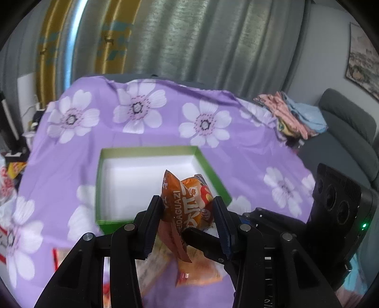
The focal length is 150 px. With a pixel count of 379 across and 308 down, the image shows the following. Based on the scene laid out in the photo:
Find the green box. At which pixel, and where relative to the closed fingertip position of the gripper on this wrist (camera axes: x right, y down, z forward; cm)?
(104, 179), offset (-20.5, 0.9, 18.5)

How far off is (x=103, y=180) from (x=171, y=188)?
279mm

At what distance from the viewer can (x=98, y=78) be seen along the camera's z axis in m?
0.453

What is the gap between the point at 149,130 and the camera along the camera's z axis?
574 mm

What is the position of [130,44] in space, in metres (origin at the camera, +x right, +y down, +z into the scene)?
(-0.369, -0.755, 0.661)

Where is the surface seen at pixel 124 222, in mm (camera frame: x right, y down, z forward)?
(-102, 97, 204)

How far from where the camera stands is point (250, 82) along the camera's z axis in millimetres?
1046

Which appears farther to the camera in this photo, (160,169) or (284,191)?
(284,191)

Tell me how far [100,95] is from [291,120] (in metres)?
0.943

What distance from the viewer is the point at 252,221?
143mm

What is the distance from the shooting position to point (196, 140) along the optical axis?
0.591 m

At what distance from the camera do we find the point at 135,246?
0.067m

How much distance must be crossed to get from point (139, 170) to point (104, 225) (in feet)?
0.687

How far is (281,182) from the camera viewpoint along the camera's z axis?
521mm

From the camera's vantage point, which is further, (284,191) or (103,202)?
(284,191)

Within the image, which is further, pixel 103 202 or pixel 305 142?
pixel 305 142

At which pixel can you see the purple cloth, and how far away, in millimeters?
(146, 134), 540 millimeters

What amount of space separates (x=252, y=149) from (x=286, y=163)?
0.253 m

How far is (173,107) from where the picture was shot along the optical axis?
565 mm
